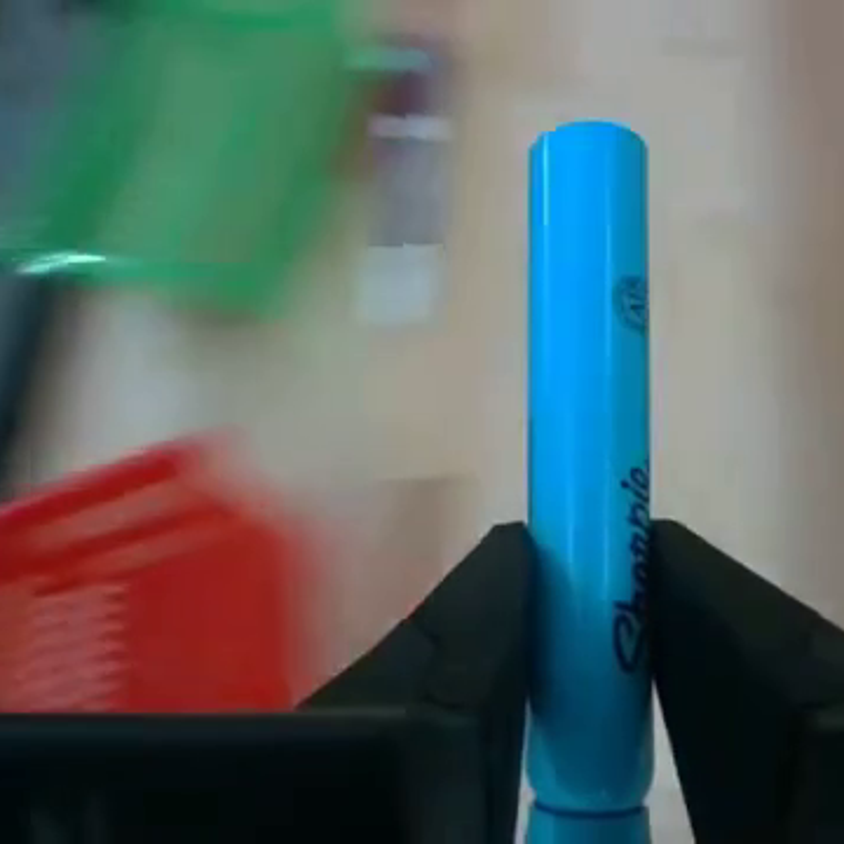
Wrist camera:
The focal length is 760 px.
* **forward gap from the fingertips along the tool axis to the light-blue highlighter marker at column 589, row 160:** 0.010 m
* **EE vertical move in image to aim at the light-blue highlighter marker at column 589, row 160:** up
